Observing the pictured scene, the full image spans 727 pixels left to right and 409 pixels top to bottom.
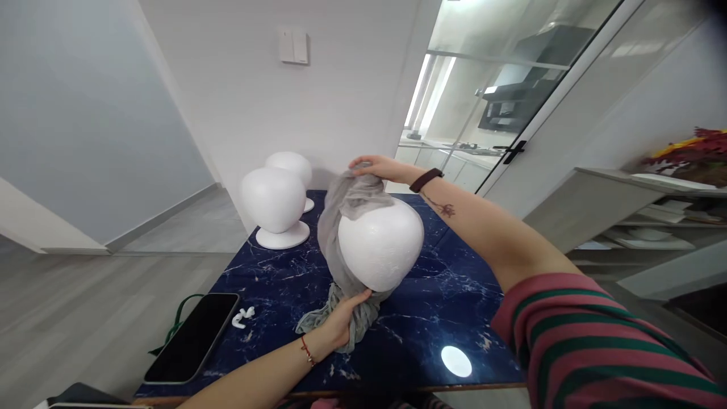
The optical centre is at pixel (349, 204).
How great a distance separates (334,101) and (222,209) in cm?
175.0

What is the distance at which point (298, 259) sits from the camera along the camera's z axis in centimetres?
49.3

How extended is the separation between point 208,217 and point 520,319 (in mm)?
2273

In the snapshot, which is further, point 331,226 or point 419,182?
point 331,226

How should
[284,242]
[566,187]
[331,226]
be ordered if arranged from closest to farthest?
[331,226] < [284,242] < [566,187]

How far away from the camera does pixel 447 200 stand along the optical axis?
10.71 inches

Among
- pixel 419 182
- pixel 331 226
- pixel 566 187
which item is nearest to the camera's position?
pixel 419 182

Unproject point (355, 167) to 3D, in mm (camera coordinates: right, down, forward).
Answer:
(13, -108, 383)

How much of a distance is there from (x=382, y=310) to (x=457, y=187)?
36.7 cm

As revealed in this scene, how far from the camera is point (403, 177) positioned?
0.319 meters

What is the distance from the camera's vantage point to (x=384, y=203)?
288 mm

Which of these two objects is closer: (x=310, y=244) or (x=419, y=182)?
(x=419, y=182)

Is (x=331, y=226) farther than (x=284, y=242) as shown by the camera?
No

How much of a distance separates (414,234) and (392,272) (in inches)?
3.48

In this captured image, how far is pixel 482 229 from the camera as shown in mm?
241

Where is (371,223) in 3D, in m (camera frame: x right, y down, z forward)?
(0.036, 0.039, 0.279)

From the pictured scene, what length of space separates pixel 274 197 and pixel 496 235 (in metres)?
0.425

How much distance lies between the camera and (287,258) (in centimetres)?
49.1

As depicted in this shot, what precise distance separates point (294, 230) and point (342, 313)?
12.37 inches

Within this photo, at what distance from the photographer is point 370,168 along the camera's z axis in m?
0.346

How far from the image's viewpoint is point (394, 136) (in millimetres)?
726

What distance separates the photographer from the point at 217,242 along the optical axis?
57.53 inches

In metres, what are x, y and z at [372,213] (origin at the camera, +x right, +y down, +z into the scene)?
(0.038, 0.019, 0.284)
